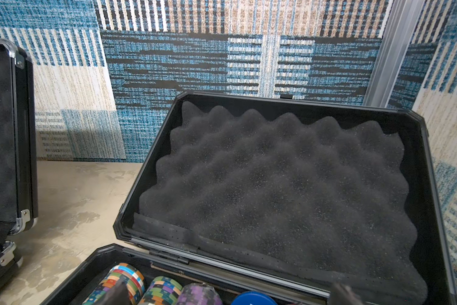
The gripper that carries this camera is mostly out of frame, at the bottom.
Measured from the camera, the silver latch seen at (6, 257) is 22.5 cm away.
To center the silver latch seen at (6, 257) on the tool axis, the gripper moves 24.6 cm left and 8.3 cm down.
